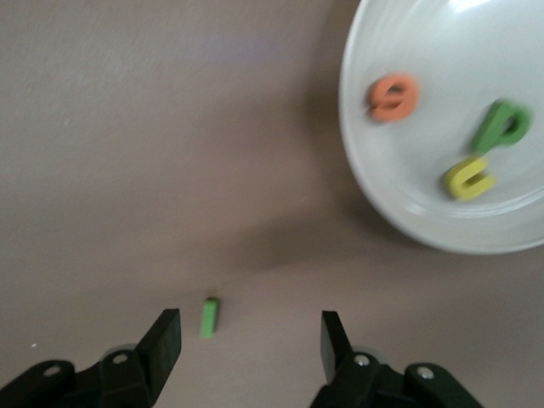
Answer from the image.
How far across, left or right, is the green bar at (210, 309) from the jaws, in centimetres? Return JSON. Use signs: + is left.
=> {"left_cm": 3.4}
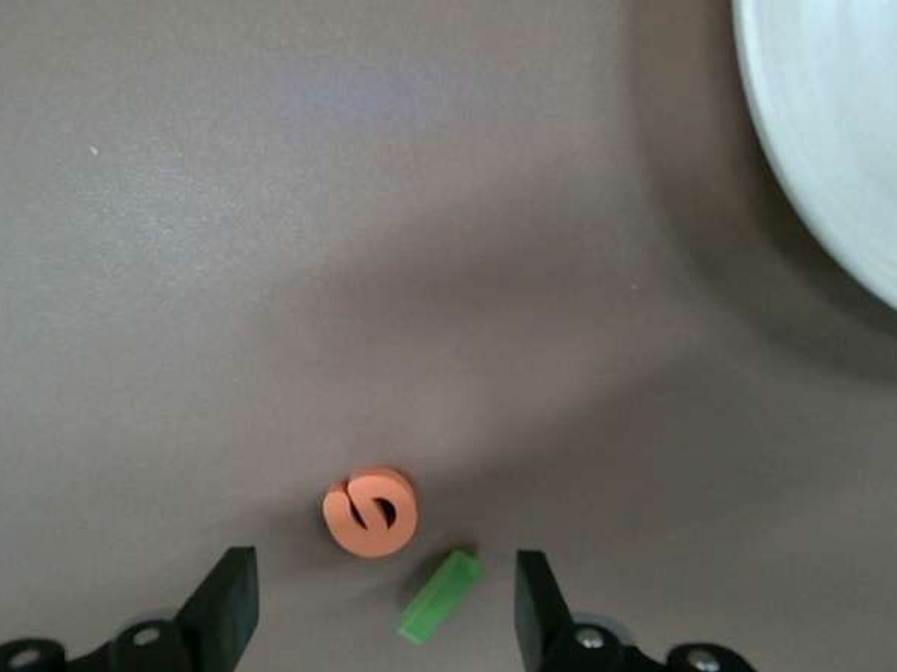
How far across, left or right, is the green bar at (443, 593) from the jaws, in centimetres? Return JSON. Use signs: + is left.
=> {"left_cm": -1.5}
